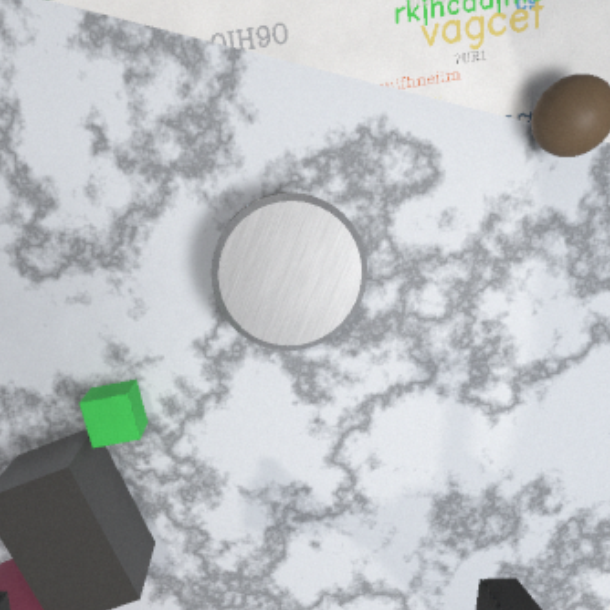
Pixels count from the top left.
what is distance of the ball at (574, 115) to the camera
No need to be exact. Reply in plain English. Depth: 32 centimetres.
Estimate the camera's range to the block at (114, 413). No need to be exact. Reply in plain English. 34 centimetres from the camera.
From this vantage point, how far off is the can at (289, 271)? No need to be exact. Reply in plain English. Approximately 33 centimetres.
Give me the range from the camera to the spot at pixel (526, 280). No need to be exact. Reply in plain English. The depth is 38 centimetres.
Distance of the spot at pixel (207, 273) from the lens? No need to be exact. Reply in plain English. The spot at pixel (207, 273) sits about 36 centimetres away.
